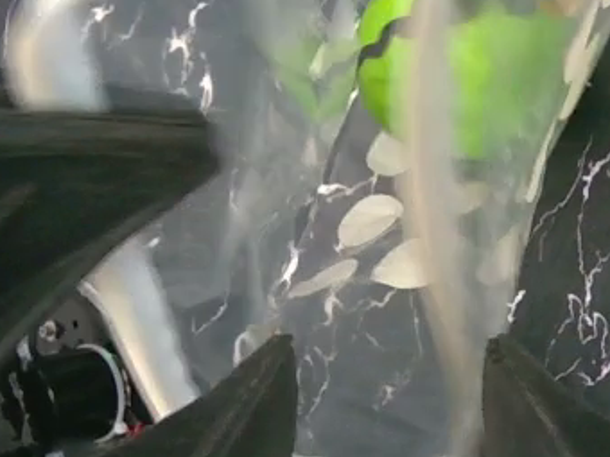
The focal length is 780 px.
Is the point at x=79, y=409 out past 90 centimetres from the camera? no
Which object lies further away from the lens, the point at x=544, y=346 or the point at x=128, y=226? Reply in plain English. From the camera's viewpoint, the farther of the point at x=544, y=346 and the point at x=128, y=226 is the point at x=544, y=346.
Along the viewing direction, how far away is the point at x=0, y=393? Reply in plain English. From where the picture was taken, the point at x=0, y=393 is about 45.5 centimetres away.
Tell me if the point at x=180, y=190 is nearer to the camera than 40 centimetres. yes
Along the viewing direction, how far away is the point at x=0, y=31? Reply in plain English. The depth of the point at x=0, y=31 is 61.5 centimetres.
What depth does the camera see the point at x=6, y=293 at? Reply in plain English. From the lens, the point at x=6, y=293 is about 16.0 centimetres away.
